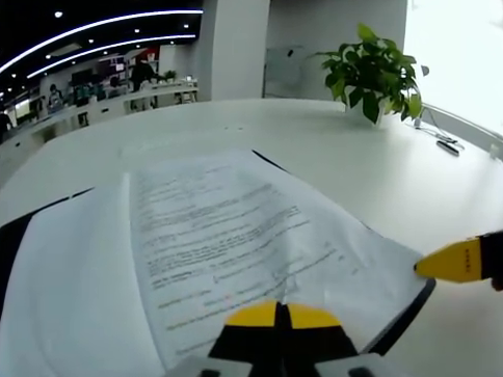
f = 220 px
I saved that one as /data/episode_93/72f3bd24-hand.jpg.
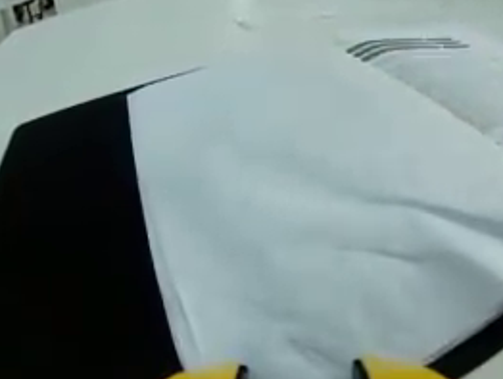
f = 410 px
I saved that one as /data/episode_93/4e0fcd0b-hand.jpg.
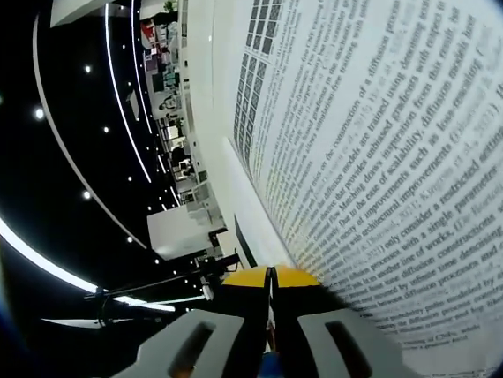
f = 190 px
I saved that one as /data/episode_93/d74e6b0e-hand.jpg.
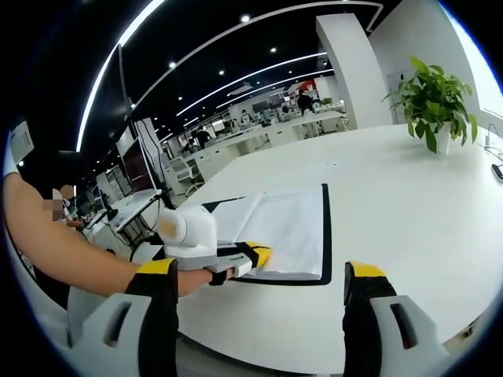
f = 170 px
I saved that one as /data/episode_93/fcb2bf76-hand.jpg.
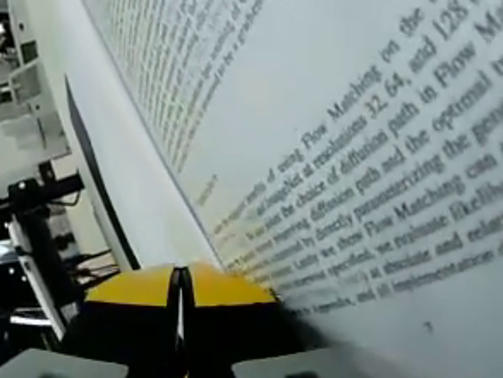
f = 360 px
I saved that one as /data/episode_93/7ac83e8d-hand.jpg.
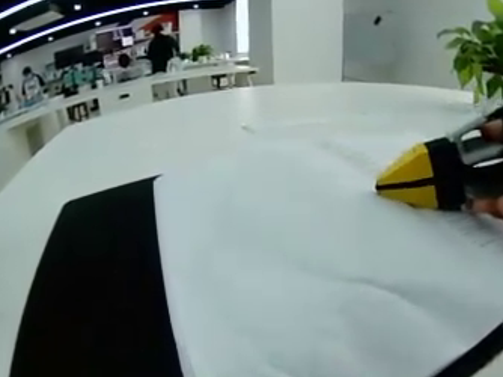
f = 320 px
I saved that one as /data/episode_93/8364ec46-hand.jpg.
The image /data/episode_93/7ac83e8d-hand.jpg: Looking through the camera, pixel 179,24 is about seven centimetres away.
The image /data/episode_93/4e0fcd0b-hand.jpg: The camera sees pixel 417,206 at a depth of seventeen centimetres.
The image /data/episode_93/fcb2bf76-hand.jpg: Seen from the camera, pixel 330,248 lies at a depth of twenty-six centimetres.
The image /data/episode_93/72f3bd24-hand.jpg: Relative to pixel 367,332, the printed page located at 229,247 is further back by seven centimetres.
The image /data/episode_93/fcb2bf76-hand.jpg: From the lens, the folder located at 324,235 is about twenty-nine centimetres away.
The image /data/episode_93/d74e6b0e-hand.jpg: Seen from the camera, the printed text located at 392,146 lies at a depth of three centimetres.
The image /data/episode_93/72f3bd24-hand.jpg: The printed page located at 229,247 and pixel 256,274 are three centimetres apart.
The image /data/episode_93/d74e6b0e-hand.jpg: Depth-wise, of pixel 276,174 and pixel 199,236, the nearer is pixel 276,174.
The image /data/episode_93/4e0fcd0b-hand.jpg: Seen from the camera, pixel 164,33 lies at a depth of fifty centimetres.
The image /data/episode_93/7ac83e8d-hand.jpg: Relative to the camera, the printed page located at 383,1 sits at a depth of three centimetres.
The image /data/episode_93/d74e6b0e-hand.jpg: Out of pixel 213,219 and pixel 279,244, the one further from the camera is pixel 213,219.
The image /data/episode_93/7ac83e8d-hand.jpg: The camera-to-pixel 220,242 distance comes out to ten centimetres.
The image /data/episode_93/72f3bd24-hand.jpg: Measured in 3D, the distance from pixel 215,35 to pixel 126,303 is two hundred eighty-five centimetres.
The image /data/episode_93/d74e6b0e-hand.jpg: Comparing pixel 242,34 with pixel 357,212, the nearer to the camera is pixel 357,212.
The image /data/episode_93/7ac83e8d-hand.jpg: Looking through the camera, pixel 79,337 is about seven centimetres away.
